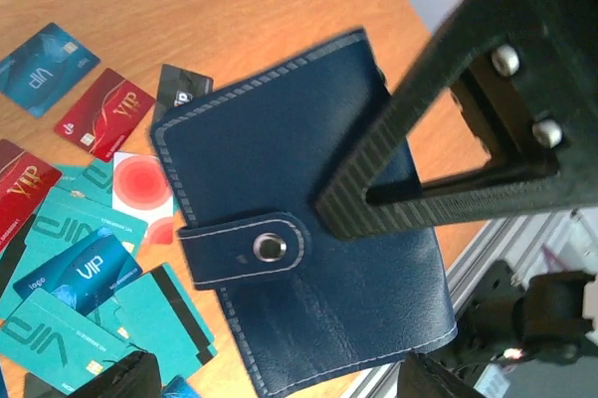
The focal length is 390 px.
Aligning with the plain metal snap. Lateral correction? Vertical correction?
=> Move the gripper 0.003 metres left and 0.013 metres up.
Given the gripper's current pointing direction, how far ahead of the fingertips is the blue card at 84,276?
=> It's 0.205 metres.
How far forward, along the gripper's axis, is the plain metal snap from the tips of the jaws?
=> 0.043 metres along the approach axis.
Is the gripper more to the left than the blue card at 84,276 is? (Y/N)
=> N
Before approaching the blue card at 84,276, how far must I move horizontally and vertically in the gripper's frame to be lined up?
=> The sideways and vertical offset from the gripper's axis to the blue card at 84,276 is 0.166 metres left and 0.101 metres down.
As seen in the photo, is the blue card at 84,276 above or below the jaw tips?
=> The blue card at 84,276 appears above the jaw tips in the photo.
